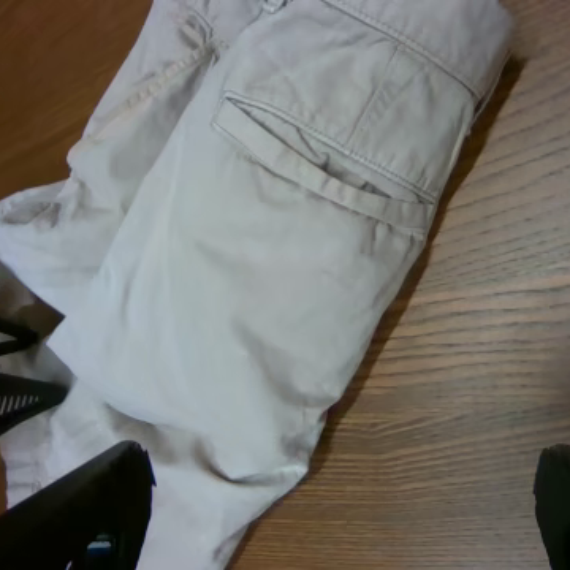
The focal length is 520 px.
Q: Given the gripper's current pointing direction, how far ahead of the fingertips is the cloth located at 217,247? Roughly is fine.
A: 18 cm
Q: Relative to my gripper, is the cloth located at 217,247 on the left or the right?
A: left
